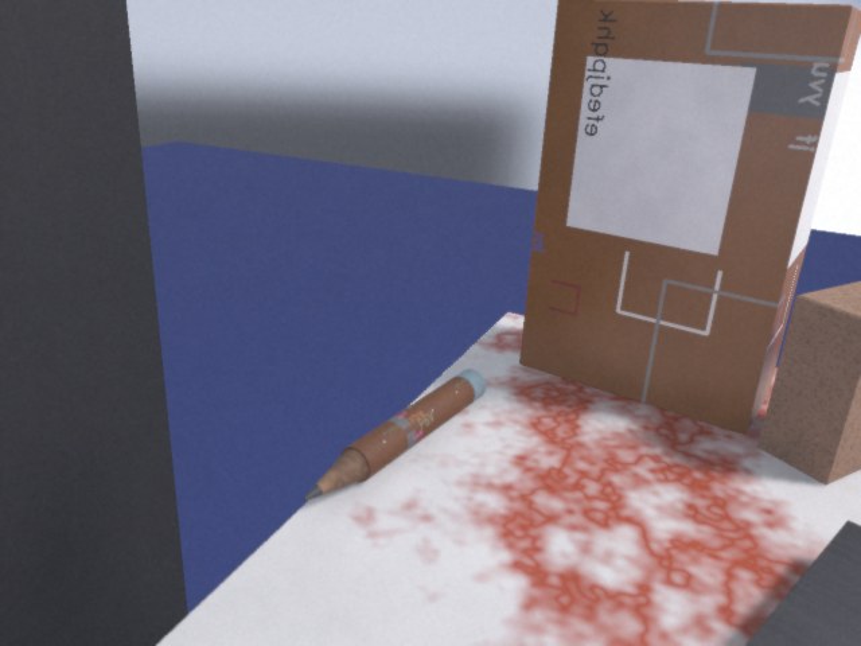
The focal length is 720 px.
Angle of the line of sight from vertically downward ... 68 deg
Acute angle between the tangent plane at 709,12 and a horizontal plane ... 90 deg
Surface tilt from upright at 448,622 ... 90 deg
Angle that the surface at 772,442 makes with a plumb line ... 0 deg
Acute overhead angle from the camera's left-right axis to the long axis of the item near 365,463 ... 56 deg
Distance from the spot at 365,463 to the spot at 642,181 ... 163 mm
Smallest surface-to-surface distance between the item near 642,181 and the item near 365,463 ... 44 mm
